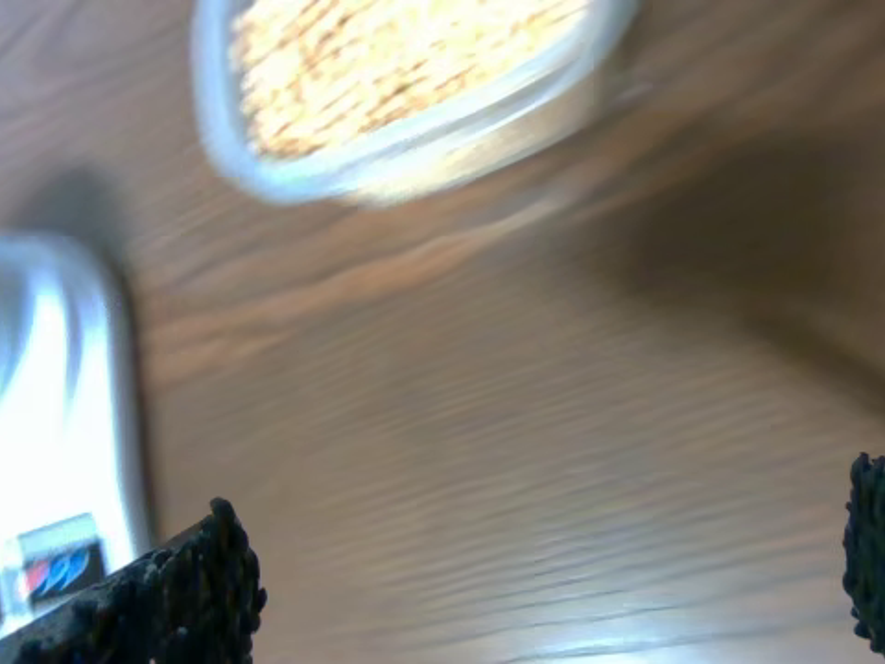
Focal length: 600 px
Is the scale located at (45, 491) positioned to the left or right of the gripper in this frame?
left
How far in front of the tool tip does the scale sit along the gripper's pointing direction, ignoring sideways offset in inches? Just the number.
6.4
